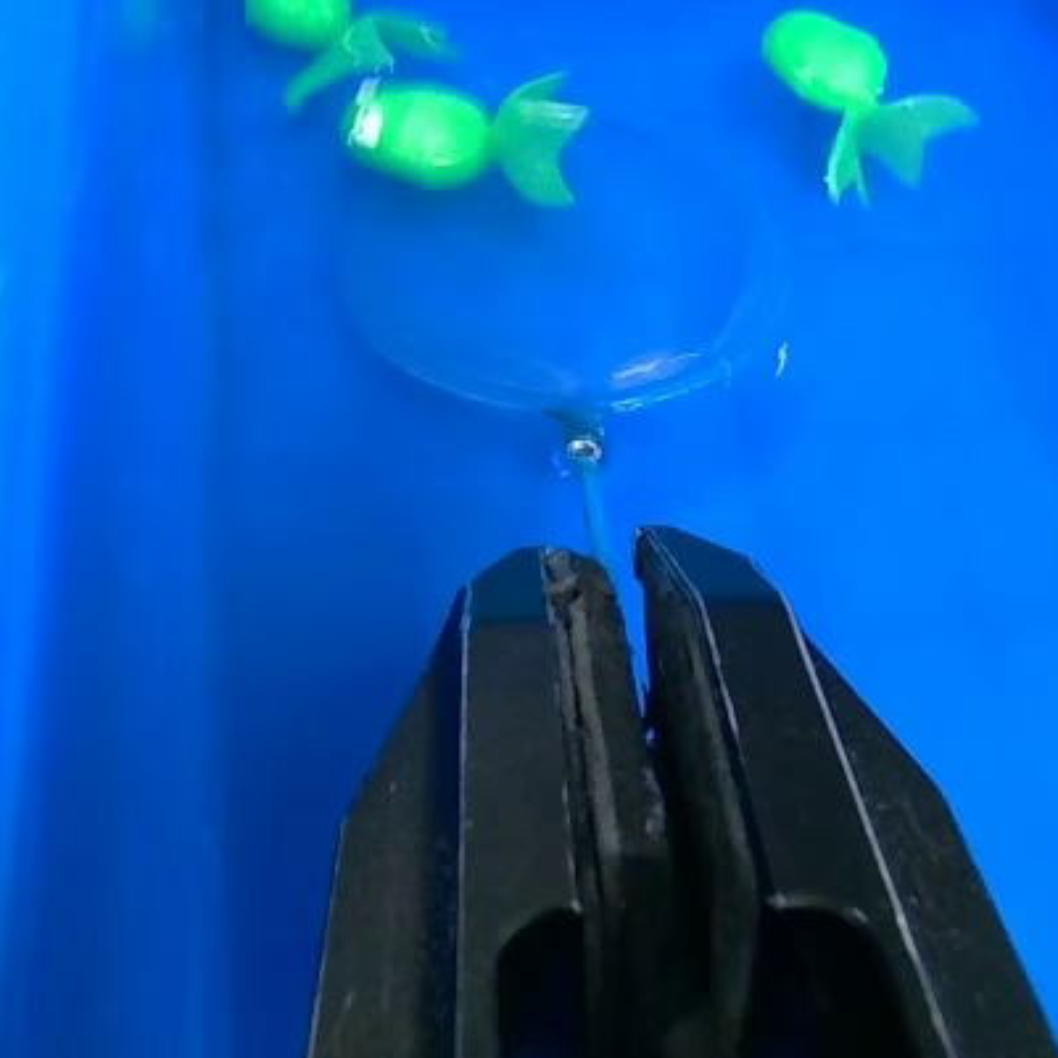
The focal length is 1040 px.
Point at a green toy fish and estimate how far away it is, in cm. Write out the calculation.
Location: (832, 62)
Edge pixels: (771, 25), (919, 172)
Apparent size = √((919 - 771)² + (172 - 25)²) = 209 px
Real size ≈ 3.9 cm
Distance = focal length × real size / apparent size = 1040 × 3.9 / 209 = 19.4 cm
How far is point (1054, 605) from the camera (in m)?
0.16
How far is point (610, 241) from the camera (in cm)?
17.6
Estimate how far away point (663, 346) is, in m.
0.17
